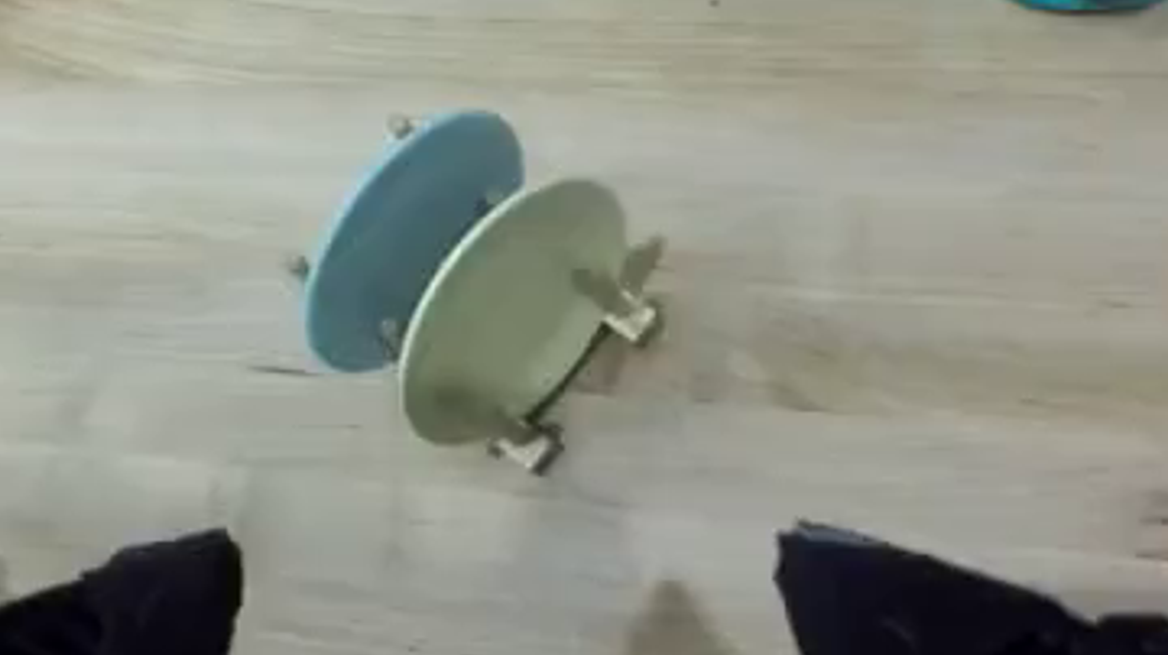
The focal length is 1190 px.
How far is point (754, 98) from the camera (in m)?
0.502
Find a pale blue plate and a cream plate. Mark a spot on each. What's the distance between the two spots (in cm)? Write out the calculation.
Pale blue plate: pixel (410, 222), depth ≈ 42.4 cm
Cream plate: pixel (511, 303), depth ≈ 43.5 cm
Gap in the image plane ≈ 4.5 cm
Depth gap = 43.5 - 42.4 = 1.1 cm
Total distance = √(gap in the image plane² + depth gap²) = √(4.5² + 1.1²) = 4.6 cm
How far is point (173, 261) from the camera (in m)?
0.556
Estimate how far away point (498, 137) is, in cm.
42.6
